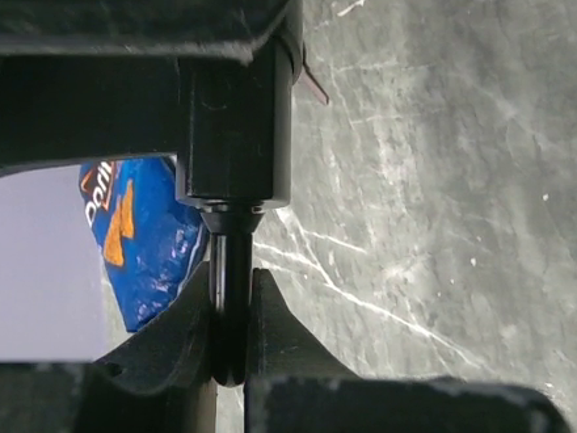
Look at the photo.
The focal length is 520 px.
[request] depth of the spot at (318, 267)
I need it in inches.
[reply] 13.1 in
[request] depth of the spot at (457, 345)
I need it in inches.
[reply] 9.9 in
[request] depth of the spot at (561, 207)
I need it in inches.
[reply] 8.3 in
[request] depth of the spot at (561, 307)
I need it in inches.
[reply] 8.4 in
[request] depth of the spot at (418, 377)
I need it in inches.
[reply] 10.7 in
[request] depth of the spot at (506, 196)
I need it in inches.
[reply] 9.0 in
